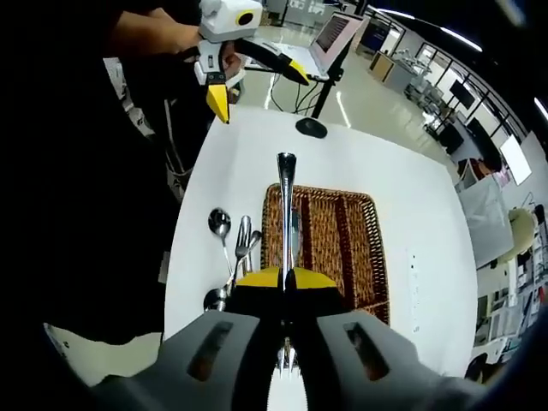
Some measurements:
Query: How distant is the spot at pixel column 389, row 70 from the spoon at column 220, row 223? A rough figure will do. Say it as you would aloud.
Result: five hundred twelve centimetres
Query: What's the 3D distance the spot at pixel column 315, row 285 to the stand at column 322, row 100? A rough figure will do. Say it as you would aloud.
Result: eighty centimetres
Query: quick check: the brown wicker tray at column 342, row 231 or the stand at column 322, row 100 closer to cam?
Result: the brown wicker tray
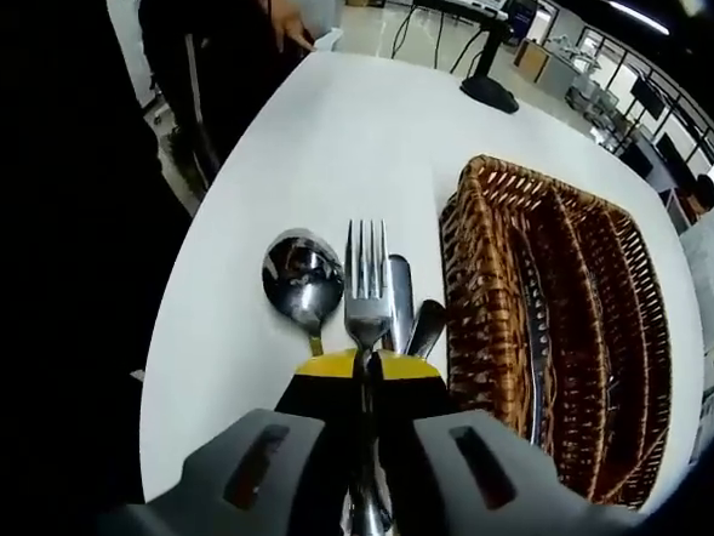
Query: How distant is the spot at pixel column 437, row 192 from the brown wicker tray at column 567, row 298? A rough figure will do. Say it as you would aloud.
Result: thirteen centimetres
Query: What's the 3D distance the spot at pixel column 285, row 438 to the spot at pixel column 283, row 272? A rough figure will do. Say it as you would aloud.
Result: nine centimetres
Query: quick check: the spot at pixel column 437, row 192 or the brown wicker tray at column 567, row 298 closer to cam?
Result: the brown wicker tray at column 567, row 298
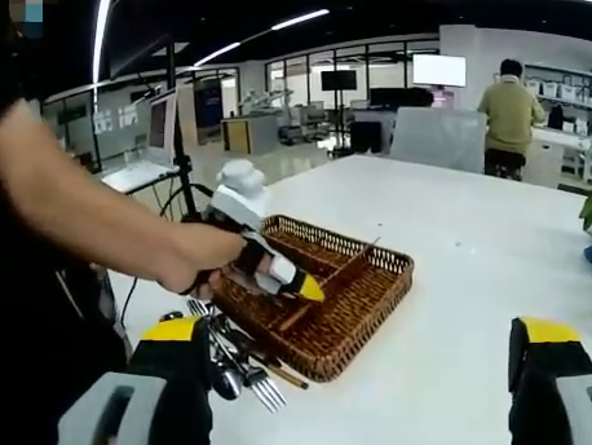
Query: How distant is the white table at column 482, row 265 from the spot at pixel column 582, row 256? A rough figure will do. Say it as you would aloud.
Result: twenty-eight centimetres
Query: What's the 3D distance the spot at pixel column 428, row 136 to the spot at pixel column 163, row 348? A rough figure will do. Say it as you would aloud.
Result: one hundred twenty-six centimetres
Query: quick check: the spot at pixel column 428, row 136 or the white table at column 482, row 265 closer to cam?
Result: the white table at column 482, row 265
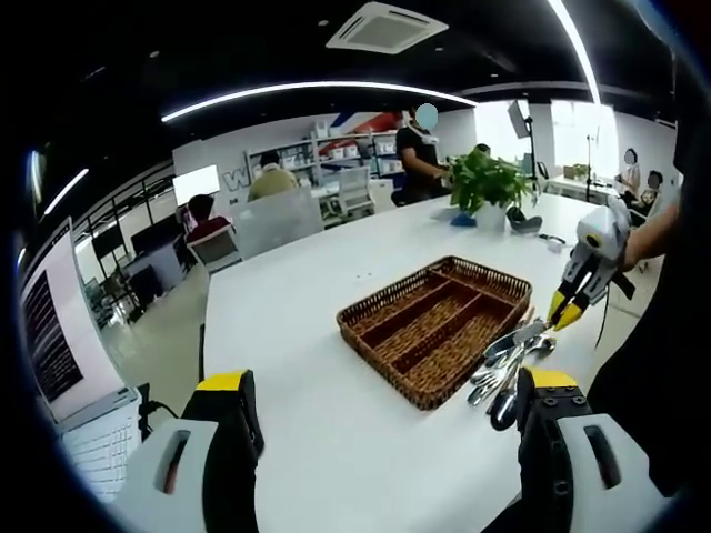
Query: How distant is the spot at pixel column 386, row 123 from the spot at pixel column 274, row 164? A rough figure will do. Say it as you would aloud.
Result: four hundred fifty-four centimetres
Query: What's the 3D distance the spot at pixel column 284, row 90 to the spot at pixel column 388, row 227? A rough figure will do. Say it as you would aloud.
Result: four hundred forty centimetres
Query: quick check: the spot at pixel column 510, row 438 or the spot at pixel column 274, row 164 closer to cam?
Result: the spot at pixel column 510, row 438
